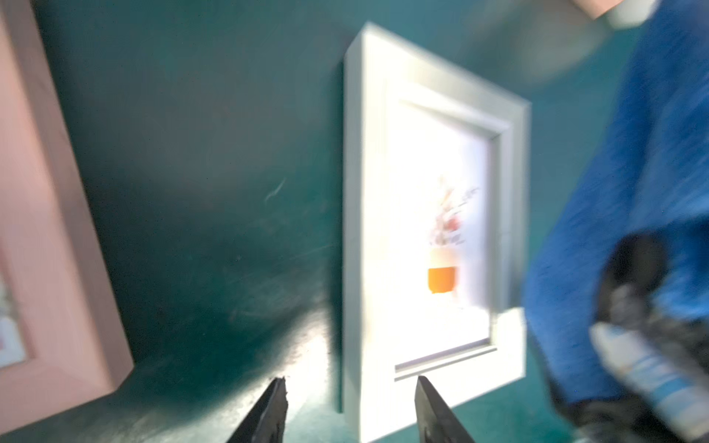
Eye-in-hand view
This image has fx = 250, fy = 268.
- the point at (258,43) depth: 0.116 metres
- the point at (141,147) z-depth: 0.098 metres
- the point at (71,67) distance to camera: 0.088 metres
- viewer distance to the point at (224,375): 0.113 metres
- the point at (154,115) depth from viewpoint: 0.099 metres
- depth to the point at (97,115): 0.092 metres
